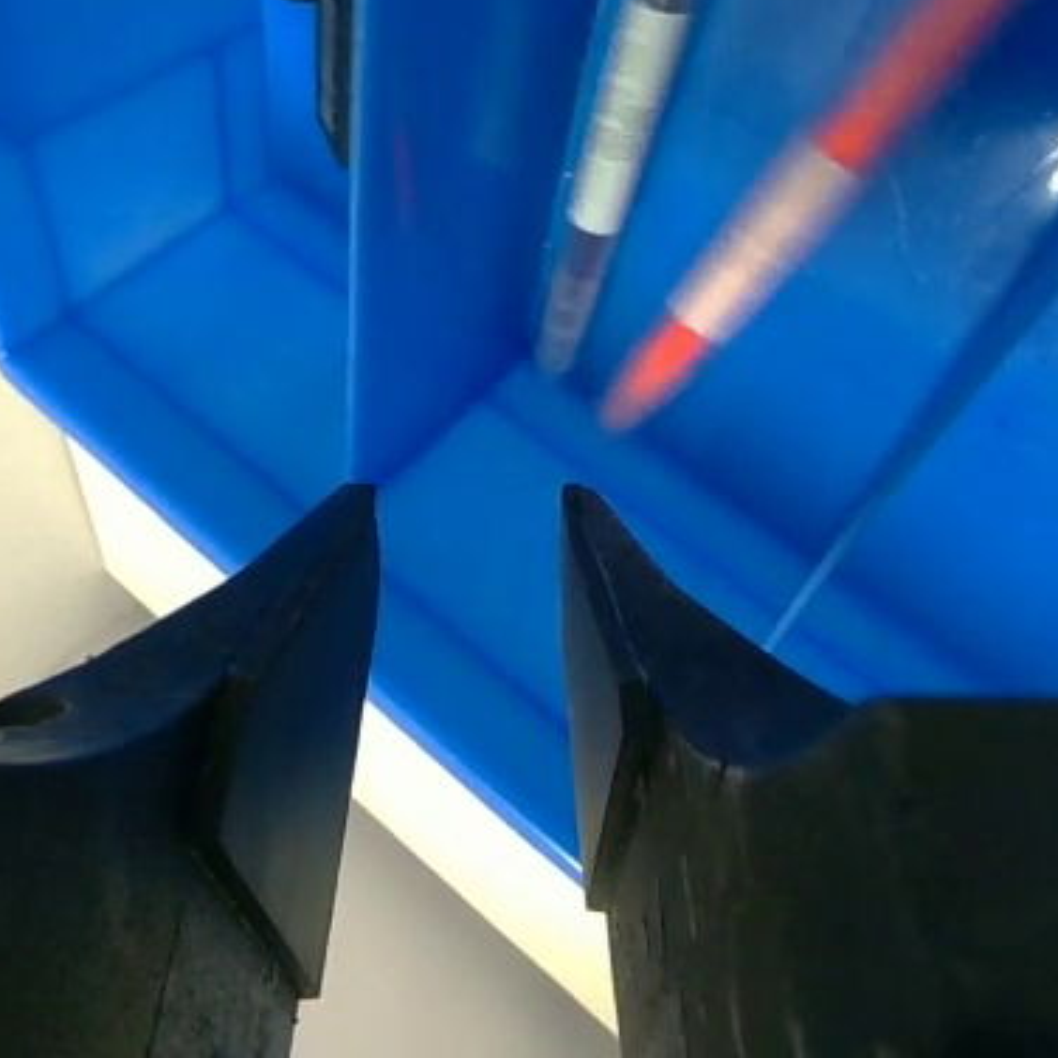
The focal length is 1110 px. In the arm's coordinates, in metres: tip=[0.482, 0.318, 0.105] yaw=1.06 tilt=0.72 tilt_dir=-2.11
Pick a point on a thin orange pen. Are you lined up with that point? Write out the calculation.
Thin orange pen: pixel (811, 178)
Spot straight below the gripper: (772, 235)
Error right in the image ≈ 0.004 m
Error up in the image ≈ 0.014 m
Image right, in the arm's axes = (cos(yaw), sin(yaw)) = (cos(1.06), sin(1.06)) = (0.489, 0.872)
Image up, in the arm's axes = (-sin(yaw), cos(yaw)) = (-0.872, 0.489)
Move = error right * image right + error up * image up = 0.004 * (0.489, 0.872) + 0.014 * (-0.872, 0.489) = (-0.010, 0.010) m
New position = tip + move = (0.482, 0.318) + (-0.010, 0.010) = (0.472, 0.328) m
Distance to move = sqrt((-0.010)^2 + 0.010^2) = 0.014 m
Lined up (within 0.02 m)? 0.014 < 0.02, so yes
